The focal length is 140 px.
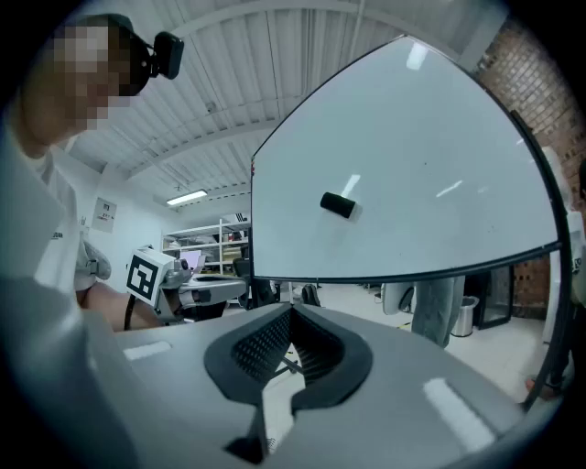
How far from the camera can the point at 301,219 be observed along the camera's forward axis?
0.553 metres

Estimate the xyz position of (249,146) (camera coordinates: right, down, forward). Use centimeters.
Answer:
(-82.7, -162.5, 227.0)

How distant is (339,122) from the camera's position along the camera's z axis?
445 millimetres

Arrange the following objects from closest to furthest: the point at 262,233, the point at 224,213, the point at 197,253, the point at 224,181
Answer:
1. the point at 262,233
2. the point at 197,253
3. the point at 224,181
4. the point at 224,213

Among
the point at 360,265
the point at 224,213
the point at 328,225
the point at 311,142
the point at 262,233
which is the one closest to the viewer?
the point at 360,265

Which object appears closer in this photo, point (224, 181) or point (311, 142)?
point (311, 142)

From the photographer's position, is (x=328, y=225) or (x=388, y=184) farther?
(x=328, y=225)

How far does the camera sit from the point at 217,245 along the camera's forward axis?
304.5cm

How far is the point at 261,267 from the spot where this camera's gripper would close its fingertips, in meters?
0.679

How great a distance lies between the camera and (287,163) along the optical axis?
65.8cm

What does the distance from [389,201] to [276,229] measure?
0.499m

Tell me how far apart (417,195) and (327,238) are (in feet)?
0.948

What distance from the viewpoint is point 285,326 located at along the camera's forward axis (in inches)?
3.60

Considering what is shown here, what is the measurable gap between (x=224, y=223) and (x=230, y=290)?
325.3 cm

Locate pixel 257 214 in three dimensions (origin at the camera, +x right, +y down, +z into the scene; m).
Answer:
(-0.223, -0.114, 0.834)

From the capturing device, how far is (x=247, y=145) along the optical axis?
2244 mm

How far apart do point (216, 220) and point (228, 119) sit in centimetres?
276.8

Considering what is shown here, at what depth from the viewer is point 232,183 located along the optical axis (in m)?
3.375

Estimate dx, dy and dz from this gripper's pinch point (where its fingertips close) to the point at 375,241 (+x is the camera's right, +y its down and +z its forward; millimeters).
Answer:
(225, -32, 232)

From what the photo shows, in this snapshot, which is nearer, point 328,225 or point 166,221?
point 328,225

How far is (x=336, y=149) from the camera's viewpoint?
1.483 ft

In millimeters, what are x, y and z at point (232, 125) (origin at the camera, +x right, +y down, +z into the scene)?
(-1015, -1764, 1831)

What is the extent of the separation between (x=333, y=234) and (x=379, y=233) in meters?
0.145

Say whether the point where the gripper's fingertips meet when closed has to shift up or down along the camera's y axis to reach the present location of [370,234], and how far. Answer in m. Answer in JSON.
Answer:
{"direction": "up", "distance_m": 0.049}

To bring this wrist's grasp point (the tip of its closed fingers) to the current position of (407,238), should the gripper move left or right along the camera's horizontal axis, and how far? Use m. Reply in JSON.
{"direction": "right", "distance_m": 0.280}

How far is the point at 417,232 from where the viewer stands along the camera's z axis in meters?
0.261

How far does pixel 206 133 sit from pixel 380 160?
8.902ft
